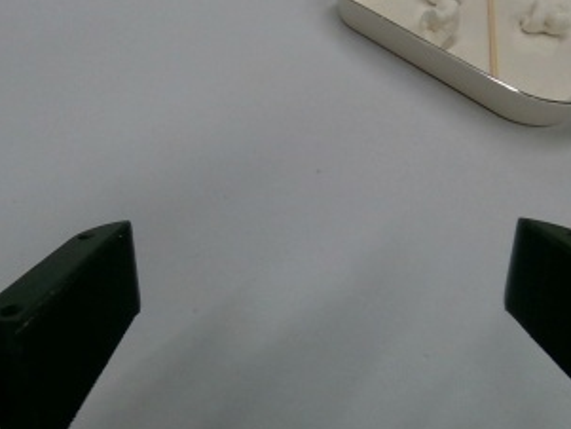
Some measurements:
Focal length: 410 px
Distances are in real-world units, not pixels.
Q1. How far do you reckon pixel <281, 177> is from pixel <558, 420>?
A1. 118mm

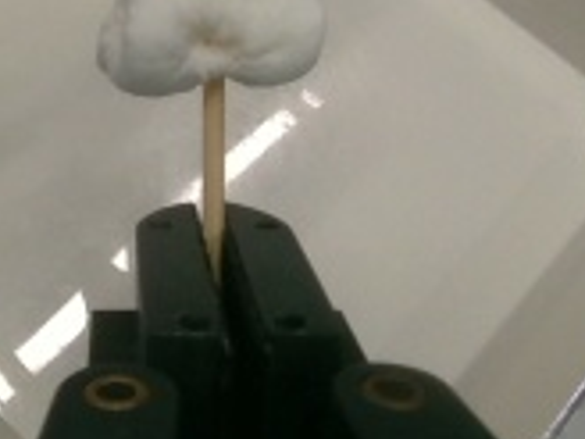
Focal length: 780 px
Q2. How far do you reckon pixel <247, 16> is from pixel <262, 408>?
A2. 46mm

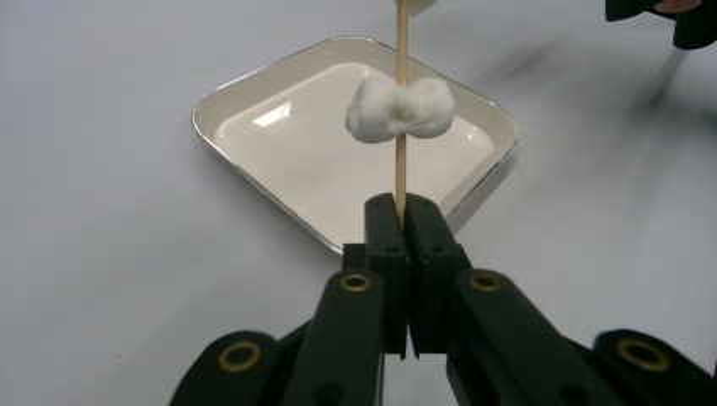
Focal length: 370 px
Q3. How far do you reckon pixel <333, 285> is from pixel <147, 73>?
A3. 248mm

